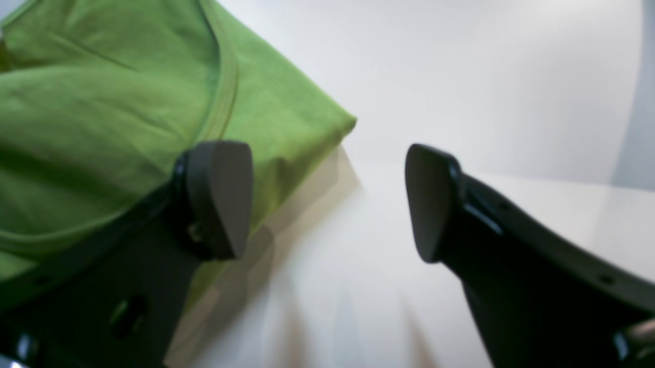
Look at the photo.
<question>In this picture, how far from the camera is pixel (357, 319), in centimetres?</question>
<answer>18.6</answer>
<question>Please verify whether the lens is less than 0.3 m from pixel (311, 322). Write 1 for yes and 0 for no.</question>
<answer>1</answer>
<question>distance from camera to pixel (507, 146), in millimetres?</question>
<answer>224</answer>
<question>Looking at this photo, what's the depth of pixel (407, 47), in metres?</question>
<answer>0.223</answer>
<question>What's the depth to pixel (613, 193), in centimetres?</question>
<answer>23.5</answer>
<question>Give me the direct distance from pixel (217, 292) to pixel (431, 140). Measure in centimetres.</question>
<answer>18.4</answer>
